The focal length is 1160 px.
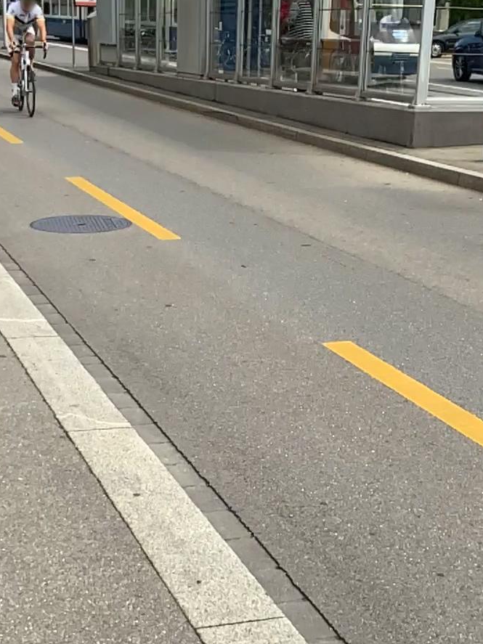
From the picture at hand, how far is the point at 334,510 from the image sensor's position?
3.74 meters

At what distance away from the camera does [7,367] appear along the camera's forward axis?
4.79 metres

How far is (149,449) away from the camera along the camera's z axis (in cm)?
409

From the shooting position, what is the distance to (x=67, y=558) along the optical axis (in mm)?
3098

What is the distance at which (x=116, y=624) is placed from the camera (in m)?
2.76

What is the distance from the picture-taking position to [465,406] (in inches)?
187

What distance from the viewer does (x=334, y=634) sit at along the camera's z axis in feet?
9.71

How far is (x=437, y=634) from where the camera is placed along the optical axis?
116 inches
